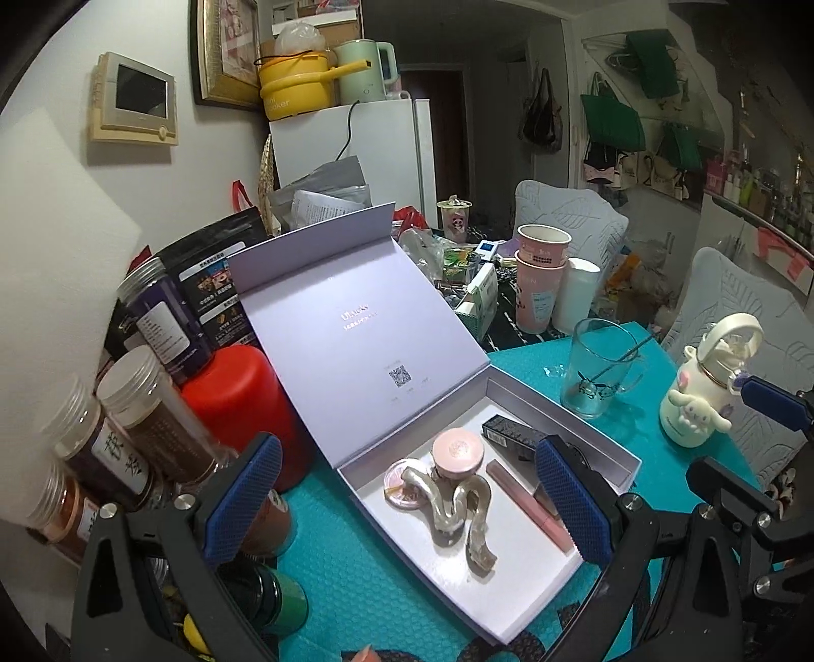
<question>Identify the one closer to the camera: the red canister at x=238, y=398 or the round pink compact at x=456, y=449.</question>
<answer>The red canister.</answer>
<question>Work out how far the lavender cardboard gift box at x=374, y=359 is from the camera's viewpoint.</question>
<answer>Roughly 13.2 inches.</answer>
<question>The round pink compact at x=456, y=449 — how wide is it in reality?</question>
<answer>Roughly 1.9 inches.</answer>
